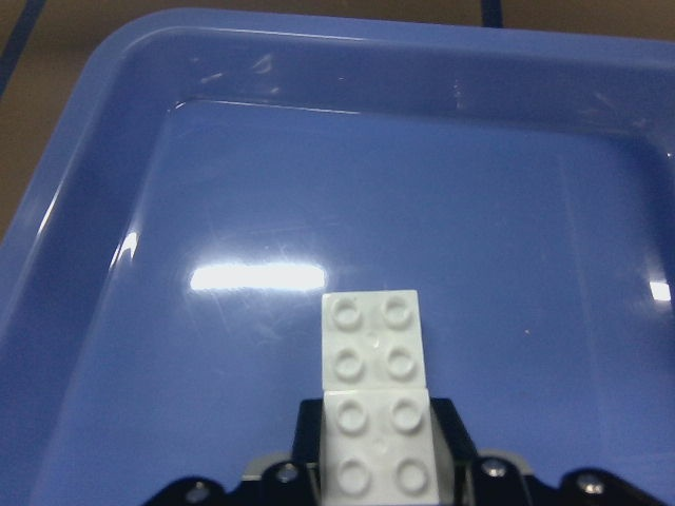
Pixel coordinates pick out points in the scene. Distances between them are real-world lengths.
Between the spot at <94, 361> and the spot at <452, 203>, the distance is 5.9 inches.
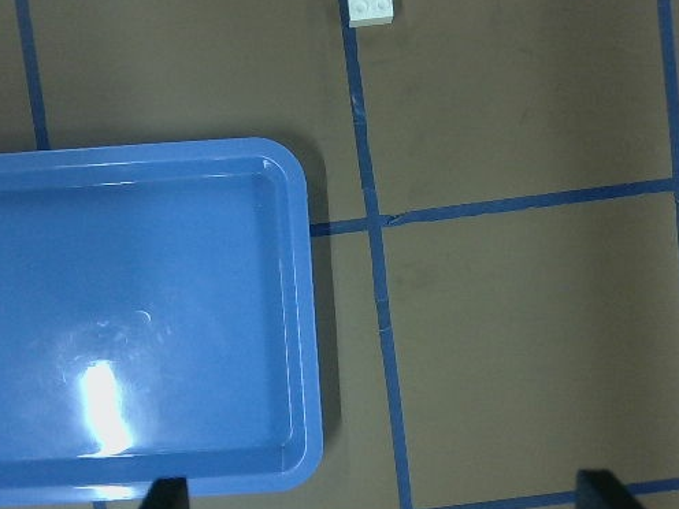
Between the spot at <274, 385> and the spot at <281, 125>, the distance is 8.0 inches.
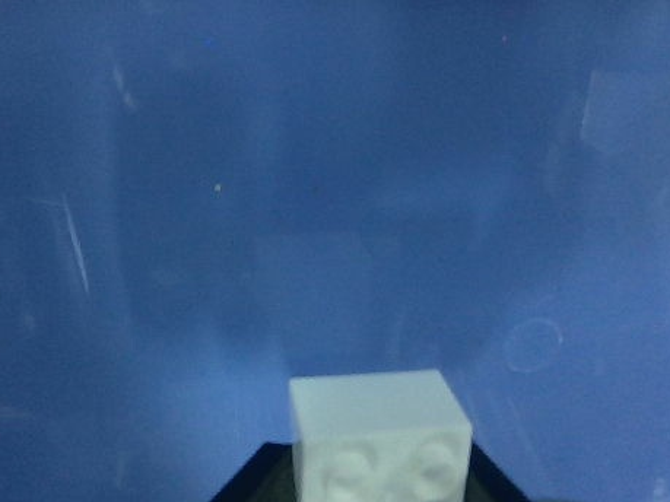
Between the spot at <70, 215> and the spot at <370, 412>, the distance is 3.0 inches.
